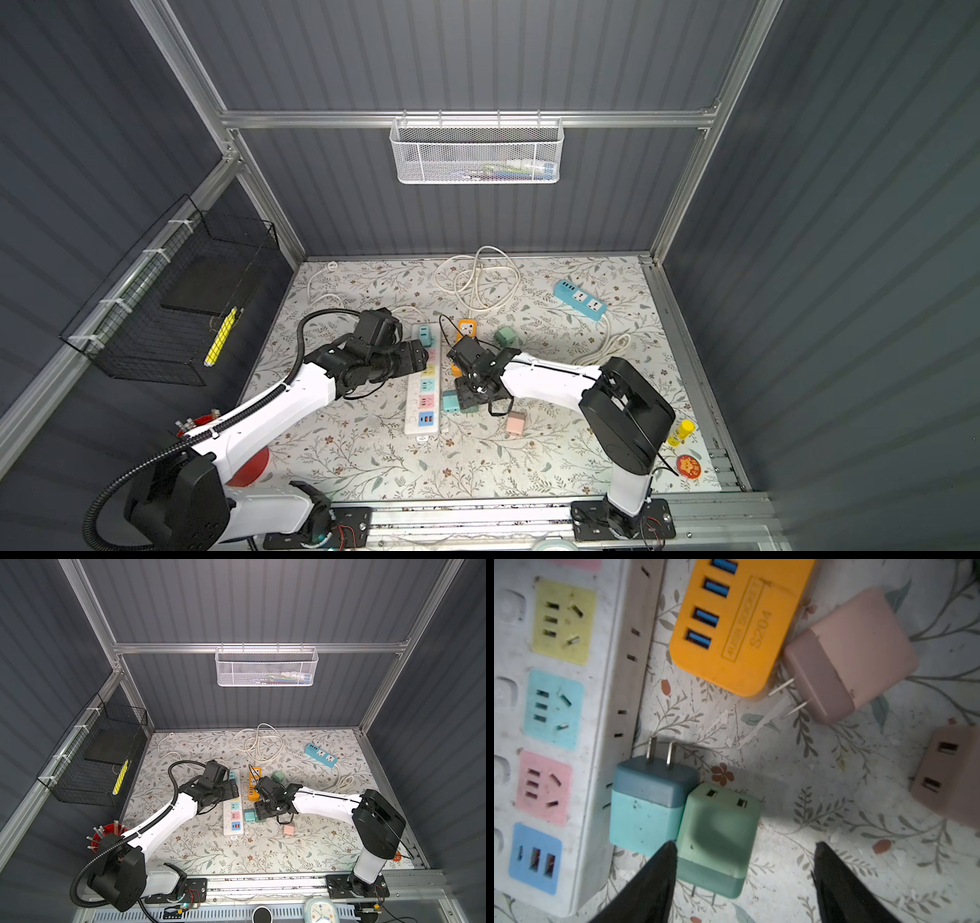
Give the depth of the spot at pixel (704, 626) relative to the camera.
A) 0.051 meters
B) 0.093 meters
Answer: B
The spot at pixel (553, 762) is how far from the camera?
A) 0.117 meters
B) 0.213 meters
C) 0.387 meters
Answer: A
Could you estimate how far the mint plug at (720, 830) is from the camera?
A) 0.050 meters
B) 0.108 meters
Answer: B
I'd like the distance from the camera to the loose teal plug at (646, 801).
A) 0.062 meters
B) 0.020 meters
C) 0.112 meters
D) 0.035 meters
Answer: C
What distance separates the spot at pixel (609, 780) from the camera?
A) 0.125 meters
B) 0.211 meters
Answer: A
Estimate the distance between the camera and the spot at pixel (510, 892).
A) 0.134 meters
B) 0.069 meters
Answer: A
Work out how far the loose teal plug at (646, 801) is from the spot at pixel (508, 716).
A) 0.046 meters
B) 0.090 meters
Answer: B
